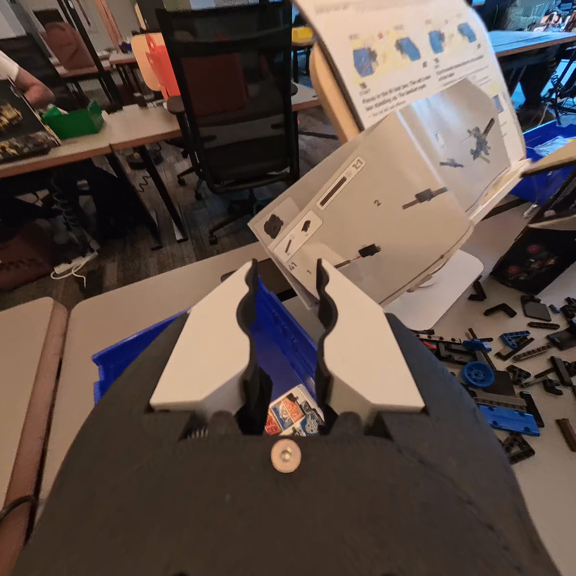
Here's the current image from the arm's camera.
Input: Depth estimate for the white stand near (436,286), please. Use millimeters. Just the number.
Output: 420
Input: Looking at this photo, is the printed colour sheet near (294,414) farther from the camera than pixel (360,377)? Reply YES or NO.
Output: YES
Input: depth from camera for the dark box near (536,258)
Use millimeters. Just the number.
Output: 364
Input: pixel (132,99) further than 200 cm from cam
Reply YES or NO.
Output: YES
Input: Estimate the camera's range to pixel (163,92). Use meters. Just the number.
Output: 1.35
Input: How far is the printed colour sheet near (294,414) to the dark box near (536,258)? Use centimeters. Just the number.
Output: 42
